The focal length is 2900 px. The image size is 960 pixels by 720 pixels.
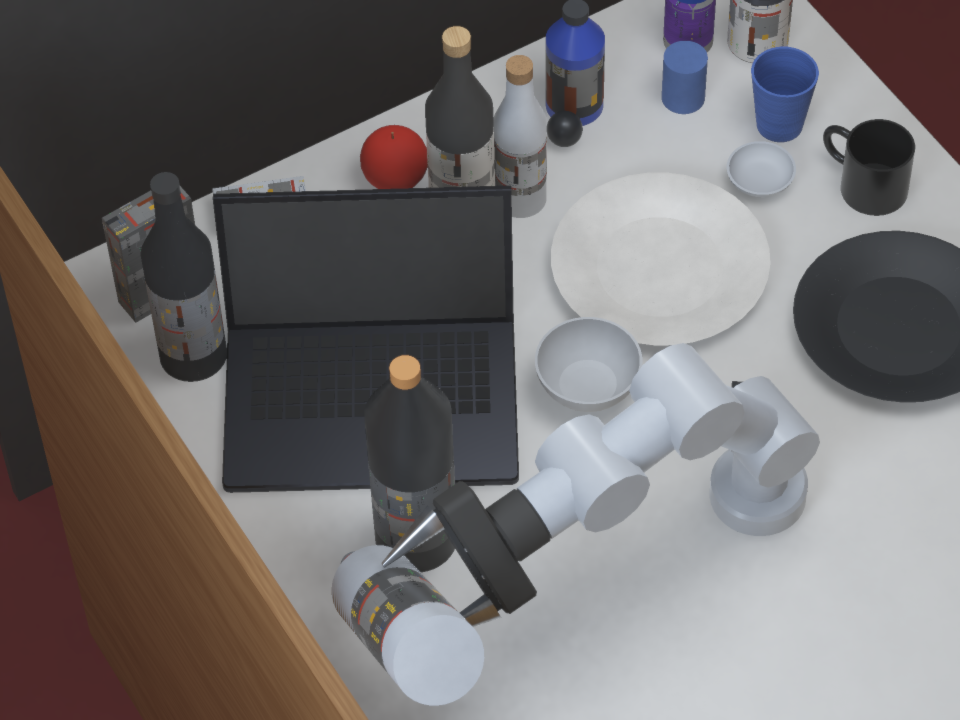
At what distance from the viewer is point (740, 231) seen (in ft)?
10.867

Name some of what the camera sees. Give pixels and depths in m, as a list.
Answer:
- ball (564, 128): 3.377 m

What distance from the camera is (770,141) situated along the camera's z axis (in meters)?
3.409

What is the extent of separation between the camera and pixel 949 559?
3.066 metres

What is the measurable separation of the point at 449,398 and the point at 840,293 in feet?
1.520

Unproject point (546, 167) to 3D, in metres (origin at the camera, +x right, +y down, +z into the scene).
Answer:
(0.076, -0.220, 3.313)

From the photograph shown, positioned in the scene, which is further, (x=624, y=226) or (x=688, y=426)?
(x=624, y=226)

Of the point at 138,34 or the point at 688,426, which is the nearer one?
the point at 688,426

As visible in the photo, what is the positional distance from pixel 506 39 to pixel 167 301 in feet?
3.178

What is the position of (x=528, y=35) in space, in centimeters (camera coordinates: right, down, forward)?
(6.6, -44.1, 393.7)

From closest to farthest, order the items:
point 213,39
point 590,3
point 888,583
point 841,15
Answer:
point 888,583
point 213,39
point 590,3
point 841,15

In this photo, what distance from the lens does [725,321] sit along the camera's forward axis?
3.232 m

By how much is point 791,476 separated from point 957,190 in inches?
20.32

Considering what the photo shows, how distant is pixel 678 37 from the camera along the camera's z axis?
345.4 cm

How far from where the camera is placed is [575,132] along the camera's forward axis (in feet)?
11.094

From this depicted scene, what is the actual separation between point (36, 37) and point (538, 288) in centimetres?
67.5

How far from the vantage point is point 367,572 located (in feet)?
9.271

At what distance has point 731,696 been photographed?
297.4cm
